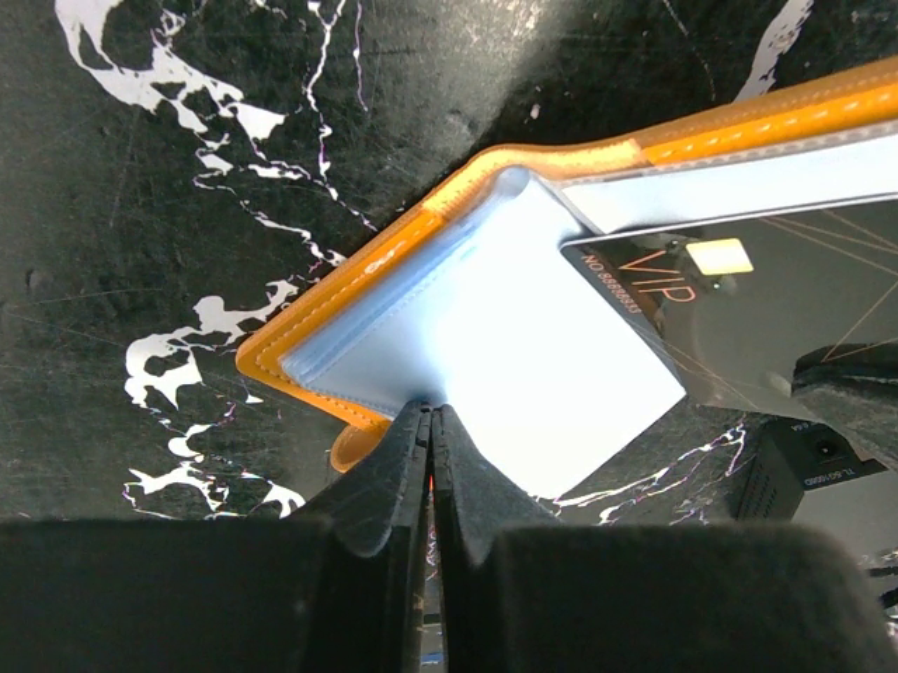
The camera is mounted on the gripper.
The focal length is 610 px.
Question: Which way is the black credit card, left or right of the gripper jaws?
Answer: right

